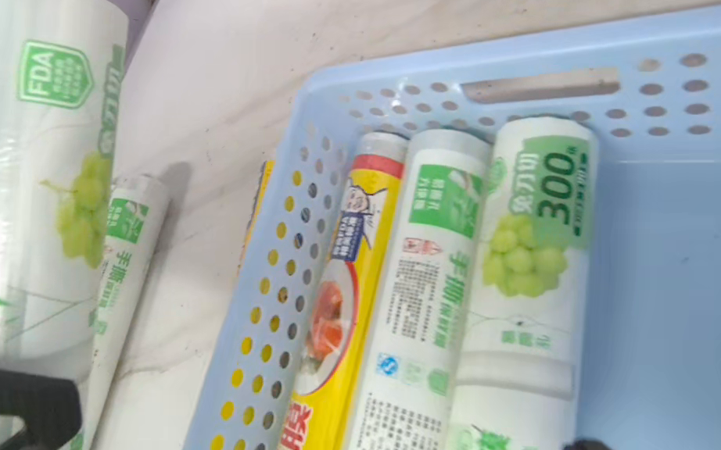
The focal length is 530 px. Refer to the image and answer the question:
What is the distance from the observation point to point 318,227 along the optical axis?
309 millimetres

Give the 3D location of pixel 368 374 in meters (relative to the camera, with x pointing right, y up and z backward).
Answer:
(0.002, -0.064, -0.256)

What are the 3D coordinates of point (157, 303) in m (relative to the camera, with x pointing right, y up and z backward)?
(-0.169, -0.059, -0.425)

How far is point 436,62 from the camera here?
26.1cm

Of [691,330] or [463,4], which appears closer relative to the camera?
[691,330]

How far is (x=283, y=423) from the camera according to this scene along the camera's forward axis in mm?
291

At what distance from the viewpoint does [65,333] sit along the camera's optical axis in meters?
0.16

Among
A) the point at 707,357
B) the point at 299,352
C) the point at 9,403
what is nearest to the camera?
the point at 9,403

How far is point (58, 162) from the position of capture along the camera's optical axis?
15.2 centimetres

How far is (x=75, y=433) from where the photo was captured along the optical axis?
6.15 inches

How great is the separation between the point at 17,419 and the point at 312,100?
0.679 ft

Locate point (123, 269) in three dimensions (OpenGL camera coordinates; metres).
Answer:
(-0.197, -0.033, -0.420)

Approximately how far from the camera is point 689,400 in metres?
0.23

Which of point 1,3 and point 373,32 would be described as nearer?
point 1,3

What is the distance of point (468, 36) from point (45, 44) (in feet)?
0.93

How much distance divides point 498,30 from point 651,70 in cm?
14.2

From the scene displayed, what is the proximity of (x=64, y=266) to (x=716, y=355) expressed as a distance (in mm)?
250

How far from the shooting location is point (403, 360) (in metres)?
0.25

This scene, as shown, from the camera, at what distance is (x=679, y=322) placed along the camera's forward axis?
246 mm

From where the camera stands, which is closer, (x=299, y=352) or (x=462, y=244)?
(x=462, y=244)

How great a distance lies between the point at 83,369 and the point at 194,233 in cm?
27.7

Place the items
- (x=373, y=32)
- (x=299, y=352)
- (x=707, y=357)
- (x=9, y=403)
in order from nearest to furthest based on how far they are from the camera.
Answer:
(x=9, y=403) < (x=707, y=357) < (x=299, y=352) < (x=373, y=32)

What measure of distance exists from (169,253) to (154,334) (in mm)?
65
